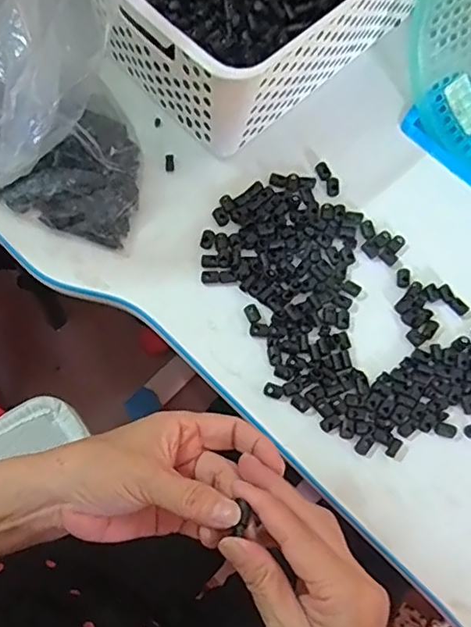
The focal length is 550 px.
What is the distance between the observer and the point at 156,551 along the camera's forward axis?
17.61 inches

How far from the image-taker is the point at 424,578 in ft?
1.35

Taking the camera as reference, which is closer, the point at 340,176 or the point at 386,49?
the point at 340,176

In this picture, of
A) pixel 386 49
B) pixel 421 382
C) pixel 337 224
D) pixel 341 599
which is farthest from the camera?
pixel 386 49

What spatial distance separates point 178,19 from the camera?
0.50 metres

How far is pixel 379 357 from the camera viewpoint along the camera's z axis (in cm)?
46.9

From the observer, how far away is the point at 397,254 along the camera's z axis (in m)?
0.51

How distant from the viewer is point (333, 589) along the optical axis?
253mm

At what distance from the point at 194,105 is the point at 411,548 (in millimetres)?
399

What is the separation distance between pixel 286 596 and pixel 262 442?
0.09 metres

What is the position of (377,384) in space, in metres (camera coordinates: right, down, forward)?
(0.113, 0.062, 0.458)

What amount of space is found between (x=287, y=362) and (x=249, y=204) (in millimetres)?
147

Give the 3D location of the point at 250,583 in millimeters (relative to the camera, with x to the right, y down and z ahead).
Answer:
(7, 139, 265)

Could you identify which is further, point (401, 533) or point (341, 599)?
point (401, 533)

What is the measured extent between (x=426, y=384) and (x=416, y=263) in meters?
0.11

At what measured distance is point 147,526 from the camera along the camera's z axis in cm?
31.4

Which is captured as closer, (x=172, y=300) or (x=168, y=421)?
(x=168, y=421)

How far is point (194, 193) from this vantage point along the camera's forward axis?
50.9 centimetres

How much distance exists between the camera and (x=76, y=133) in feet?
1.49

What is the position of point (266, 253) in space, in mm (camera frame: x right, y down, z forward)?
(24, -46, 490)

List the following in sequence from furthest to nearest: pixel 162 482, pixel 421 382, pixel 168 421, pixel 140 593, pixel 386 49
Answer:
1. pixel 386 49
2. pixel 421 382
3. pixel 140 593
4. pixel 168 421
5. pixel 162 482

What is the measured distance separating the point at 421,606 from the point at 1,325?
934 millimetres

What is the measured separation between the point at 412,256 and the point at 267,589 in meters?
0.34
